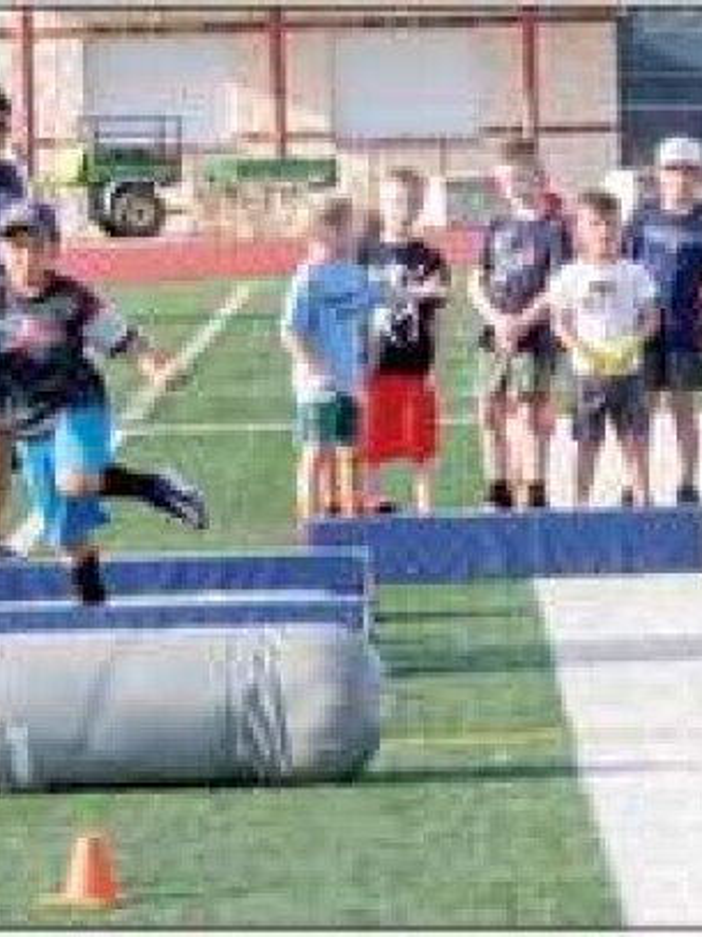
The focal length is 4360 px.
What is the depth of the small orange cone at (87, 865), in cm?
971.1
